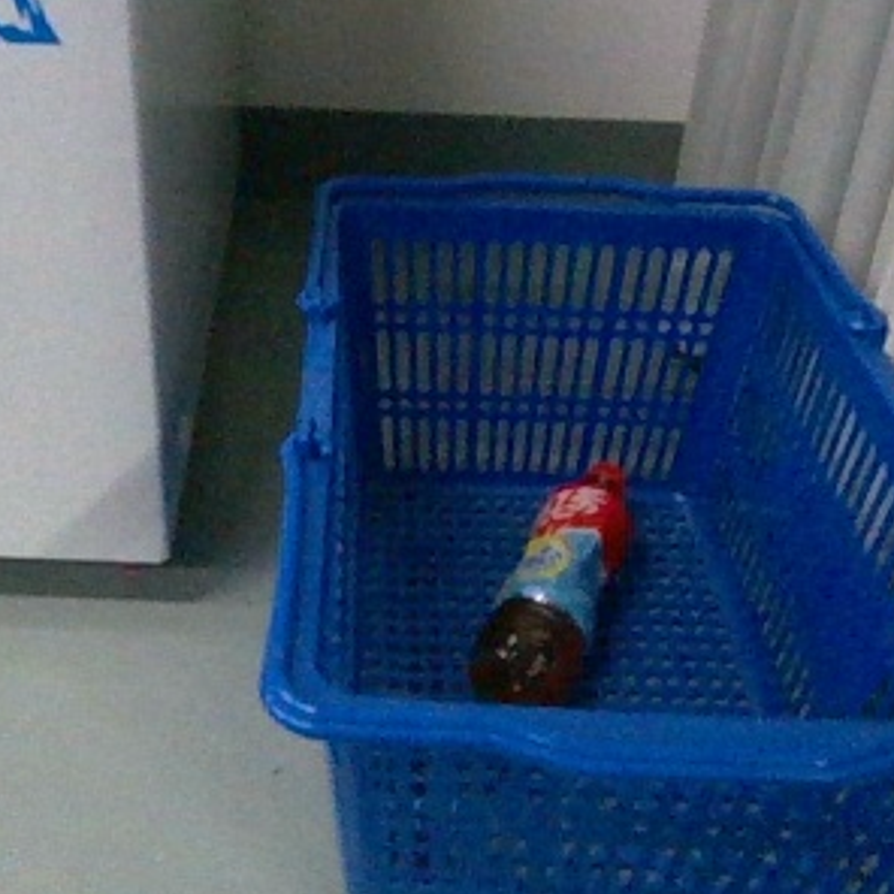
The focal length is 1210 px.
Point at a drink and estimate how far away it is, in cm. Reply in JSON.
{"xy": [551, 587], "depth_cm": 74.7}
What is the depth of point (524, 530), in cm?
86.4
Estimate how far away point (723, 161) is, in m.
1.022
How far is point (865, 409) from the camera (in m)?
0.636
